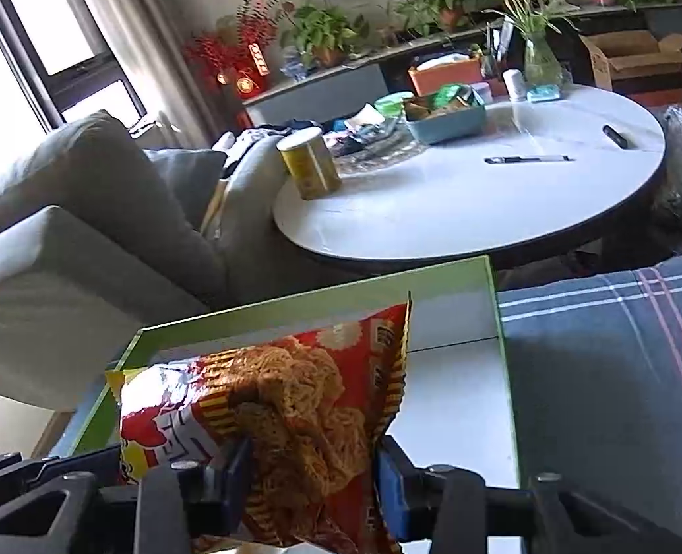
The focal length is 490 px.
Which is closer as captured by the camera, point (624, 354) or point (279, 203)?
point (624, 354)

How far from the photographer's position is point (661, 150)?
648mm

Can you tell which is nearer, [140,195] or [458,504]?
[458,504]

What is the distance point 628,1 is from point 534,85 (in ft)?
4.83

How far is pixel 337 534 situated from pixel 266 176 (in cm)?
88.6

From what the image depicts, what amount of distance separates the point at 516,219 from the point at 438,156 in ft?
0.97

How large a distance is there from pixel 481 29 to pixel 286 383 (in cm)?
223.2

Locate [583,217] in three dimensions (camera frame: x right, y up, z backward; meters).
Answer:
(0.314, 0.082, -0.579)

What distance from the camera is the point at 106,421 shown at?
313mm

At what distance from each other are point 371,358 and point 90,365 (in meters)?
0.66

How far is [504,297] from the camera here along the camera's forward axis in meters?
0.36

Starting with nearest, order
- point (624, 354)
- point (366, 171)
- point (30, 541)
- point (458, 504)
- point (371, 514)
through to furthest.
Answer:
point (30, 541) < point (458, 504) < point (371, 514) < point (624, 354) < point (366, 171)

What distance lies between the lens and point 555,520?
0.07 m

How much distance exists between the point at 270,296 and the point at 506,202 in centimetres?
42.0

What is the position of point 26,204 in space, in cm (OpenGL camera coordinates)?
(-38.0, 9.9, -50.7)

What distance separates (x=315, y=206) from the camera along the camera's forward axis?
2.891 ft

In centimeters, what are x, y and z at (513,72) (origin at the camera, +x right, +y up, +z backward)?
(38.8, 46.5, -98.8)

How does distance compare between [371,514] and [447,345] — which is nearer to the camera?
[371,514]

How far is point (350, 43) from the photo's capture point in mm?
2123

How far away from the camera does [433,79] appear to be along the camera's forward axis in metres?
1.07

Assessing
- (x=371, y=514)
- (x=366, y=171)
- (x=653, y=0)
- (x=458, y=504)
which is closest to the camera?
(x=458, y=504)

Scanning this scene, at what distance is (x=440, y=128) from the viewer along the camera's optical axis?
90.5cm

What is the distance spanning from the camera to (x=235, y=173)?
2.944 feet
